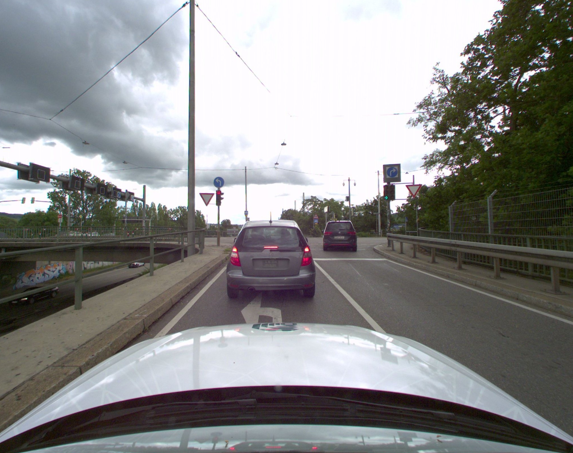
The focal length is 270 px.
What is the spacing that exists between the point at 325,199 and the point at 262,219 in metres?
55.6

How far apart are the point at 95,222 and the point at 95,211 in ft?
21.9

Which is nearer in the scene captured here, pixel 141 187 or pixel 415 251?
pixel 415 251

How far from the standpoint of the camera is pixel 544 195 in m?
12.6

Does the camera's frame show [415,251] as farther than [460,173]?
No

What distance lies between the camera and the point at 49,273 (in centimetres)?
4074

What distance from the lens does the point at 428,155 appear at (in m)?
19.6

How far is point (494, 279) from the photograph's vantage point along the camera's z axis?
21.8ft

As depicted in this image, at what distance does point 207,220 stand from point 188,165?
3000 centimetres

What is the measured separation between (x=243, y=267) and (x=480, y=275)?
593cm

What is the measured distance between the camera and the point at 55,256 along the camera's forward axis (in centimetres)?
1747

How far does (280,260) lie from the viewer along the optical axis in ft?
17.3

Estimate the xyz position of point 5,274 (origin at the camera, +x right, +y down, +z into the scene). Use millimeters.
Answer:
(-35841, 6077, 33160)

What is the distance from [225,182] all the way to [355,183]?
59.5 ft

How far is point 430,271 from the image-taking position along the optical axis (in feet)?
27.8

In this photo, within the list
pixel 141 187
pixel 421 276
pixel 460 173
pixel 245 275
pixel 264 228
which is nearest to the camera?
pixel 245 275

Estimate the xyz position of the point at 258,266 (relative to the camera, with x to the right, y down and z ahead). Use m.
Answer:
(-0.55, 0.74, 5.21)

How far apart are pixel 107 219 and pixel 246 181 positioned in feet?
172

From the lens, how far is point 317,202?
72465 mm

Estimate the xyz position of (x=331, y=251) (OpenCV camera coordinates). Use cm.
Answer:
(227, 126, 1415)

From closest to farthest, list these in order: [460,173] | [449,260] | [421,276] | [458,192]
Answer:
[421,276], [449,260], [460,173], [458,192]

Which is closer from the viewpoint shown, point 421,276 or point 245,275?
point 245,275

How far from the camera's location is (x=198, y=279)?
21.6ft
